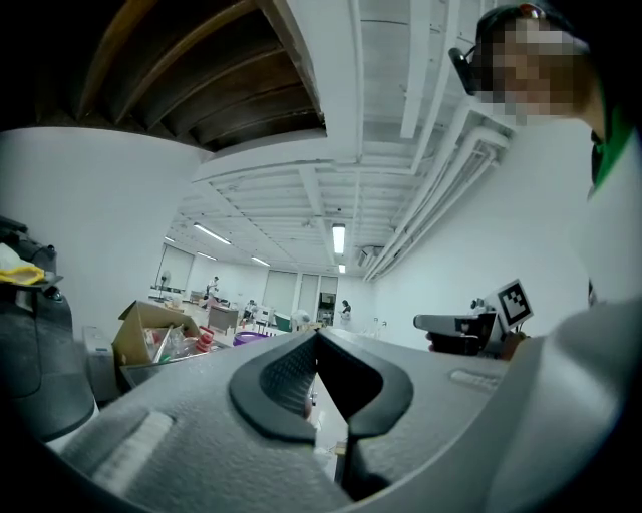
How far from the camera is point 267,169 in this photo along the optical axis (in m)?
1.39

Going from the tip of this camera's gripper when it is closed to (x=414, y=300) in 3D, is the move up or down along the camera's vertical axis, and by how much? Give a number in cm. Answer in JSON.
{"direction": "down", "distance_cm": 70.0}

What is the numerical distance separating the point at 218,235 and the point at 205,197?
5.058ft

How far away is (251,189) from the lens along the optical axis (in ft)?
6.87

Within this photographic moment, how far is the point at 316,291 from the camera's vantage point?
15.524ft

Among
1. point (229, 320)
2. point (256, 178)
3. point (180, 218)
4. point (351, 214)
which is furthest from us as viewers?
point (229, 320)

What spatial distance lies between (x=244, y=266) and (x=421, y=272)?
519.3cm

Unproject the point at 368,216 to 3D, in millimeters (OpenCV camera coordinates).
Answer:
(873, -660, 2457)

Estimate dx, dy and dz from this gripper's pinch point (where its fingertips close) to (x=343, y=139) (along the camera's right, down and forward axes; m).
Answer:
(0.198, -0.960, 0.896)

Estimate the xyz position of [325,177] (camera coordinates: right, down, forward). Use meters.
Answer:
(0.103, -0.964, 1.751)

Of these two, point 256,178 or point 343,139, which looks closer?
point 343,139

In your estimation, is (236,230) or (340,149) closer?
(340,149)

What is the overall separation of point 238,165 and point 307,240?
260.4 cm

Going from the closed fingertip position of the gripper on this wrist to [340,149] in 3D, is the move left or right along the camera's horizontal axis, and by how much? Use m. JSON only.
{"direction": "right", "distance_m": 0.186}

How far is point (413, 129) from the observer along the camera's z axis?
755 mm

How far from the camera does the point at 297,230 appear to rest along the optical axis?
335.0cm

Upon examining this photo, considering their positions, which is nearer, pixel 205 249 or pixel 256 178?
pixel 256 178

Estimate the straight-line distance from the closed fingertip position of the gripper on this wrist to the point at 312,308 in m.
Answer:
4.77

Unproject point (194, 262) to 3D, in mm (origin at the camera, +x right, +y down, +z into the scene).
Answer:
(-4410, 229, 4574)

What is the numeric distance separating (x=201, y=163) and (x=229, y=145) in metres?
0.36

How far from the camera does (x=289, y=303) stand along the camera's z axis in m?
4.80

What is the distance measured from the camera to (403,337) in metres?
2.37

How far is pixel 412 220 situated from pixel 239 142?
89.56 inches

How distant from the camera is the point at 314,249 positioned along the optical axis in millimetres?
4394

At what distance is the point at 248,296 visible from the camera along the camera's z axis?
482.9 centimetres

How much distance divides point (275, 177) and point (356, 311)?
4.09m

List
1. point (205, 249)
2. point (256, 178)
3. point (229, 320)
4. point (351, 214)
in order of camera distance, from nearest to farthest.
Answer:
point (256, 178)
point (351, 214)
point (229, 320)
point (205, 249)
